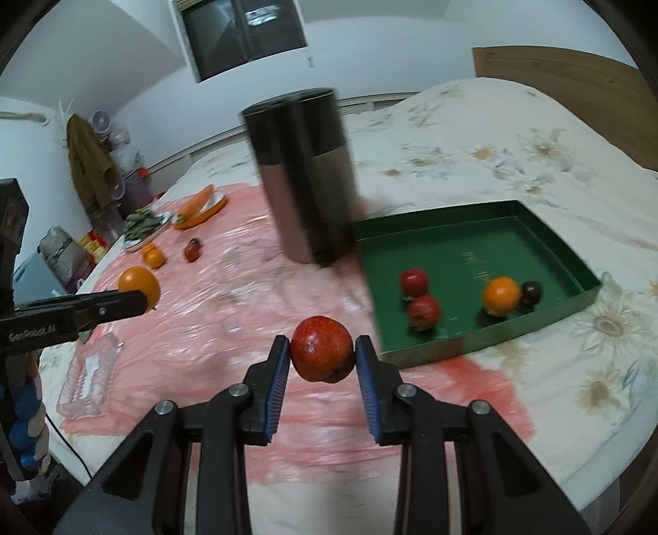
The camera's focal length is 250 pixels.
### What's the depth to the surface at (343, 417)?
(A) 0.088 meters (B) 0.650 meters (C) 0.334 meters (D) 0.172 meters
D

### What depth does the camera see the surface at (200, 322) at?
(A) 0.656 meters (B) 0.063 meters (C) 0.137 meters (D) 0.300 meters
D

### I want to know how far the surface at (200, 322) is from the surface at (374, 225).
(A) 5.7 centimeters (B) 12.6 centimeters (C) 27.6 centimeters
C

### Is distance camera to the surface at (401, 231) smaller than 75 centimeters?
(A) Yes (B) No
A

